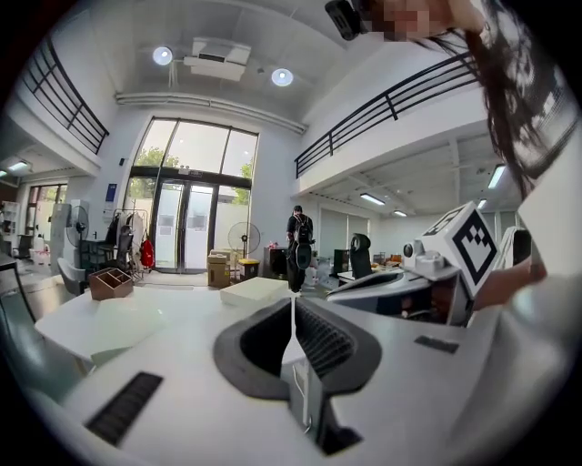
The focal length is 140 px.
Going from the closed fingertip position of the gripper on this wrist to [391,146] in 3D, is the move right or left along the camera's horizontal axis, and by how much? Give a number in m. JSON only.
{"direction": "right", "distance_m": 1.425}

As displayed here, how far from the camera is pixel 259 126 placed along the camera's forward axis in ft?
12.039

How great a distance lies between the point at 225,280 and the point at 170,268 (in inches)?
63.73

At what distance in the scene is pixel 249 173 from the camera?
3.785m

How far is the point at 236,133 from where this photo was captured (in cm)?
359.7

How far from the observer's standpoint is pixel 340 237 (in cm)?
508.1

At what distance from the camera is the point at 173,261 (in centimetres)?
275.4

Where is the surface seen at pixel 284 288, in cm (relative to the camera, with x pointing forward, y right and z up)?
(75.1, -3.9, -33.9)

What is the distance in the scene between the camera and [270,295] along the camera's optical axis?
23.78 inches

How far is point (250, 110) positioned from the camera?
10.346ft

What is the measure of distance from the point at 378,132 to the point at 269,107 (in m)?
3.616

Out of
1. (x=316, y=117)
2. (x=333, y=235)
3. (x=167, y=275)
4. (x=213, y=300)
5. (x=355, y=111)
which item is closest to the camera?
(x=213, y=300)

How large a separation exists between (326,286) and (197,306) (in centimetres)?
333.8

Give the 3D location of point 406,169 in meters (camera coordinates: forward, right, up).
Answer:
(2.177, 2.393, 1.253)

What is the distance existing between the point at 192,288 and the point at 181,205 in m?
2.104

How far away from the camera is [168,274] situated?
100.99 inches

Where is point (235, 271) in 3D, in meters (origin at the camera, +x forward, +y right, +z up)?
(2.746, -1.199, -0.889)

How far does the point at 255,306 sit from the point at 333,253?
15.411 feet

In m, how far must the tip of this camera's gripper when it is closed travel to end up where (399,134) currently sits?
2.407

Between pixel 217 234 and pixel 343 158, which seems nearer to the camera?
pixel 343 158

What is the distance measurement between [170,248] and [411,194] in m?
6.828

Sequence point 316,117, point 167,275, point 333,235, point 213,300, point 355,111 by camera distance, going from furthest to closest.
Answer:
point 333,235 > point 316,117 > point 167,275 > point 355,111 > point 213,300

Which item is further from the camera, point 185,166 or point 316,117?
point 316,117

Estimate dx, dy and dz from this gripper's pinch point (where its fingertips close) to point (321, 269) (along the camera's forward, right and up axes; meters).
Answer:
(3.790, 0.895, -1.117)

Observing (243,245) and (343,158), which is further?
(243,245)

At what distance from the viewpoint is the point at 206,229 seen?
126.63 inches

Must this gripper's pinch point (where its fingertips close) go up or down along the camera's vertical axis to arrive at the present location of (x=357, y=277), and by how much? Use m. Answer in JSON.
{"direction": "down", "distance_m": 0.333}
